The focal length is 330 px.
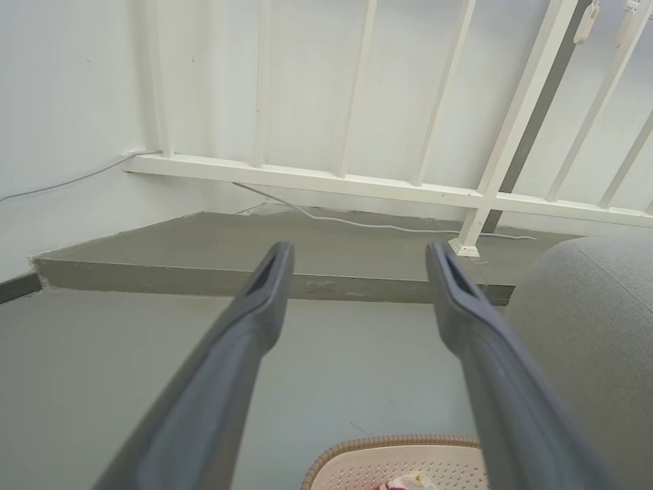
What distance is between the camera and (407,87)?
865 millimetres

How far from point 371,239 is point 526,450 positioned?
839 mm

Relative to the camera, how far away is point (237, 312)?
0.083m

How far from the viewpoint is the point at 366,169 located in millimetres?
989

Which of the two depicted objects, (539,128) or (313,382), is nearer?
(313,382)

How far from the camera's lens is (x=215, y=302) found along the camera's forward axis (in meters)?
0.728

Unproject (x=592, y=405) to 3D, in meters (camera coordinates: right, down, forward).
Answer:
(0.374, 0.228, 0.436)

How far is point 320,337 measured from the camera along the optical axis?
0.686m

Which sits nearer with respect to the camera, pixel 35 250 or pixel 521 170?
pixel 35 250

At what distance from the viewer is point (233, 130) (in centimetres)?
85.5

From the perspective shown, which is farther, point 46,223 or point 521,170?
point 521,170

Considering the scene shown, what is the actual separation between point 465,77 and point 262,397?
0.899m

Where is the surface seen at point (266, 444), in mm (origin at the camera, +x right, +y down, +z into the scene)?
(-89, 299, 506)

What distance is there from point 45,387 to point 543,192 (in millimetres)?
1298

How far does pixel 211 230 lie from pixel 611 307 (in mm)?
793

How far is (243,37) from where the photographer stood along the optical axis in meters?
0.745

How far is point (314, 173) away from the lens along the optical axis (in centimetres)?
75.0

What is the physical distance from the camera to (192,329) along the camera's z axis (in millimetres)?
661

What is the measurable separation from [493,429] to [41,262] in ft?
2.744

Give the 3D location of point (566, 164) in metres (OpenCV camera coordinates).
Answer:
(0.611, -0.206, 0.791)

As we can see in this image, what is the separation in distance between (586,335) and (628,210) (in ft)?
2.209
